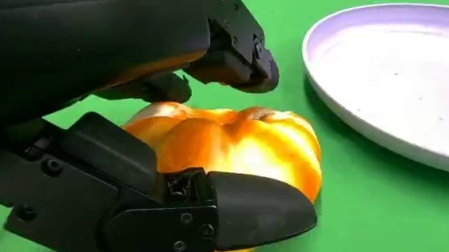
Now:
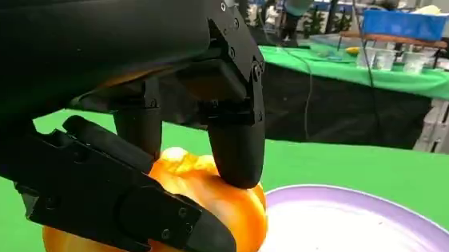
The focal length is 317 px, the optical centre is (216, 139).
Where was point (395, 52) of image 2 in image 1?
out of view
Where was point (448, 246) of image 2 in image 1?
out of view
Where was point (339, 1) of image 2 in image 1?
out of view
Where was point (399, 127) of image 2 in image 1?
out of view
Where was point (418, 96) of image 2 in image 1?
out of view
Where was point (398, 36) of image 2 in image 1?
out of view
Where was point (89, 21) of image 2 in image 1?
on the gripper
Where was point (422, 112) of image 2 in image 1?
out of view
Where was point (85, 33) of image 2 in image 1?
on the gripper
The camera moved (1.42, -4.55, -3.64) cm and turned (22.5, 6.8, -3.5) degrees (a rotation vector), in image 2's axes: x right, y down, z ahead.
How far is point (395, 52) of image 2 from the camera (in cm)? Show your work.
Same point in image 1: out of view, so can't triangulate
Depth ≈ 93.3 cm
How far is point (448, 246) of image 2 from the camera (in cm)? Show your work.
Same point in image 1: out of view, so can't triangulate
Depth ≈ 27.2 cm
